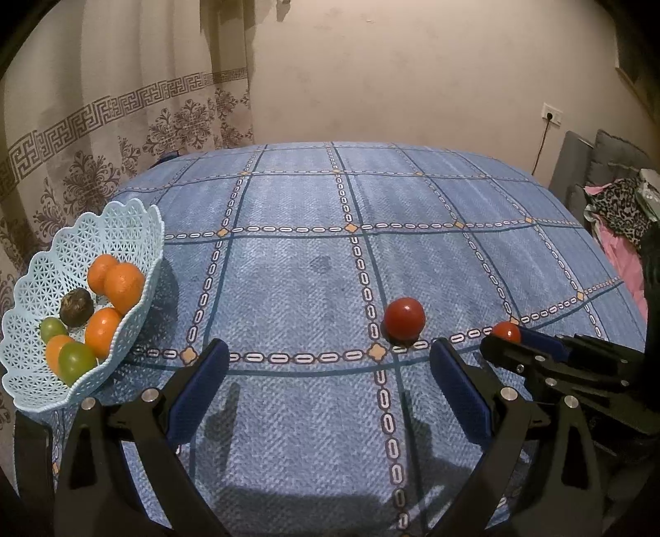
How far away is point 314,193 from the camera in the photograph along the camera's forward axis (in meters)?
0.29

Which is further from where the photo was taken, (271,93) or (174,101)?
(271,93)

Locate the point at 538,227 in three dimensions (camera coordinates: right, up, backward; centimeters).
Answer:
(28.9, 6.0, -25.6)

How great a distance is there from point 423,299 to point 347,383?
9.1 cm

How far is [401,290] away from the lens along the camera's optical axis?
0.20m

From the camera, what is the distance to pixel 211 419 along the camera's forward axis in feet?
0.40

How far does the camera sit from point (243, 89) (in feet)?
2.59

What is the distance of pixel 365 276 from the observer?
0.20 metres

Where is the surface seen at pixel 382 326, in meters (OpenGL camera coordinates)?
(0.039, -0.039, -0.174)

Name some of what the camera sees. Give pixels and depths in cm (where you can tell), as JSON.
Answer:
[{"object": "patterned curtain", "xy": [103, 136]}, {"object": "cord", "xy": [546, 131]}, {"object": "light blue lattice basket", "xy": [24, 289]}, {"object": "tablecloth", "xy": [309, 248], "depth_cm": 22.7}]

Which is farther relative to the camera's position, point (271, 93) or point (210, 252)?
point (271, 93)

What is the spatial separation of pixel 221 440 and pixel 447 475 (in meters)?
0.13

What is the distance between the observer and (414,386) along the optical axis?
0.14 meters

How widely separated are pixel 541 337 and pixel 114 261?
355mm

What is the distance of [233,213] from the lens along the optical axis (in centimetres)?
25.6

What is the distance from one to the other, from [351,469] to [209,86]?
106.4 centimetres

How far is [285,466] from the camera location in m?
0.11
